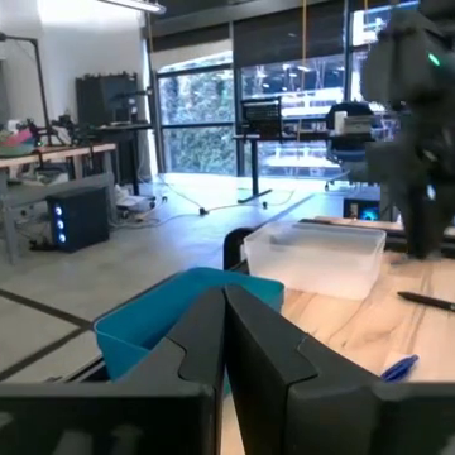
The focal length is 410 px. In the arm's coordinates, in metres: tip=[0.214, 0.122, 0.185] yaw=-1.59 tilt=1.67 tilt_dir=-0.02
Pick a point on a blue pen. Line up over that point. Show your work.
Blue pen: pixel (398, 372)
Where the gripper would land: below the image
Gap right in the image ≈ 0.181 m
Gap up in the image ≈ 0.240 m
Image right, in the arm's axes = (cos(yaw), sin(yaw)) = (cos(-1.59), sin(-1.59)) = (-0.019, -1.000)
Image up, in the arm's axes = (-sin(yaw), cos(yaw)) = (1.000, -0.019)
Move = gap right · image right + gap up · image up = 0.181 · (-0.019, -1.000) + 0.240 · (1.000, -0.019) = (0.237, -0.186) m
Goal = tip + move = (0.214, 0.122) + (0.237, -0.186) = (0.451, -0.064) m
Distance to move = √(0.237² + (-0.186)²) = 0.301 m
Lined up before the move (within 0.02 m)? 0.301 ≥ 0.02, so no
